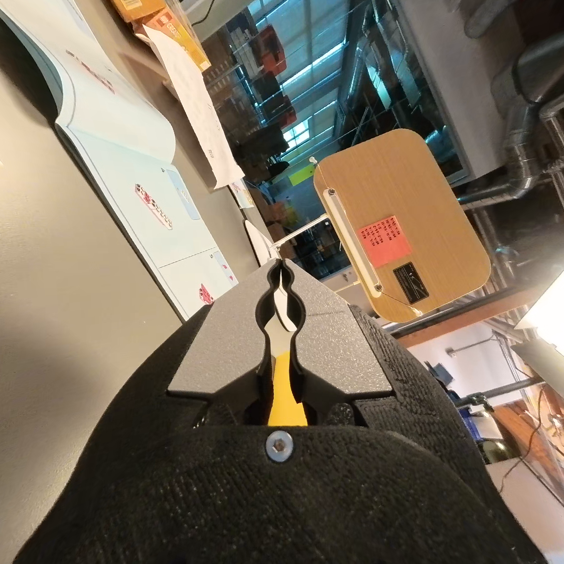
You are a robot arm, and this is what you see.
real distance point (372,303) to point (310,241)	423cm
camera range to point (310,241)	455cm
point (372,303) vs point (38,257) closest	point (38,257)
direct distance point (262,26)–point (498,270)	461cm
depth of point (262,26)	345cm
